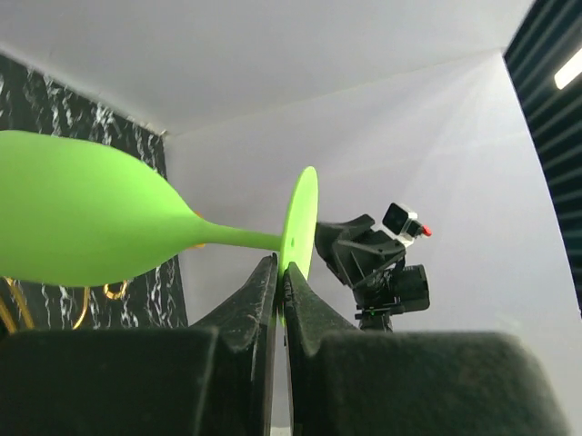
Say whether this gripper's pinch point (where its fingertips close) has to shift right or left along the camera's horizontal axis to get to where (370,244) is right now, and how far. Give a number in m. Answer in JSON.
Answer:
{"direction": "right", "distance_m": 0.131}

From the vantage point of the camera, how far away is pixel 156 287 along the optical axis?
2.914ft

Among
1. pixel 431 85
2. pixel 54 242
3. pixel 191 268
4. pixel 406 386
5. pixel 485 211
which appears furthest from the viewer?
pixel 191 268

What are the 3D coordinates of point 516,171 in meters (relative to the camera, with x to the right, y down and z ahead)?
(0.563, -0.119, 0.852)

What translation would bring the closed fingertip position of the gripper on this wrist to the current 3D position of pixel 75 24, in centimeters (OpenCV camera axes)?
(-36.4, -36.2, 46.7)

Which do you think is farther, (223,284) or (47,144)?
(223,284)

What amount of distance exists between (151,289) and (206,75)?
1.747 ft

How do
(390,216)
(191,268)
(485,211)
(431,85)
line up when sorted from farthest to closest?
1. (191,268)
2. (431,85)
3. (485,211)
4. (390,216)

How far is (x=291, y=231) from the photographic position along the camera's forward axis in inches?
5.36

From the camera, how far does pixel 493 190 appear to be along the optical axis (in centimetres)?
85.8

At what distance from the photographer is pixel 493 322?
823mm

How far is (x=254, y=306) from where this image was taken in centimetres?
9.1

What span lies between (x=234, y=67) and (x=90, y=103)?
33.6 cm

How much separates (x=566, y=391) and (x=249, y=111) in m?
1.047

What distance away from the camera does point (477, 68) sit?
91.3 centimetres

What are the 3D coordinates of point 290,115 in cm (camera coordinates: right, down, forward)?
(1.7, -30.3, 103.0)

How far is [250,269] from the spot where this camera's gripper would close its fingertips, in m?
0.857

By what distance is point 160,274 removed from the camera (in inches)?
36.09

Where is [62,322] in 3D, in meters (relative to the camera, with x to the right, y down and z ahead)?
(-0.385, 0.176, 0.610)

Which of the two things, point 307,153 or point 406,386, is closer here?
point 406,386

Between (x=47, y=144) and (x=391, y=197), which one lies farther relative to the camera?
(x=391, y=197)

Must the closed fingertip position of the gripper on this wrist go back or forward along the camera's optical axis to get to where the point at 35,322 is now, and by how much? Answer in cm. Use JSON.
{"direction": "forward", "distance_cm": 41.3}

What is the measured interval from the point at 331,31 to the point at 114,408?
0.861 metres

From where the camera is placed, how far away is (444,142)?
905 mm

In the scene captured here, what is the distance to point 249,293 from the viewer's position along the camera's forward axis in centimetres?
10.1

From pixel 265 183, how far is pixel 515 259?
65.7 cm

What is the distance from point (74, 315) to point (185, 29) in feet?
1.889
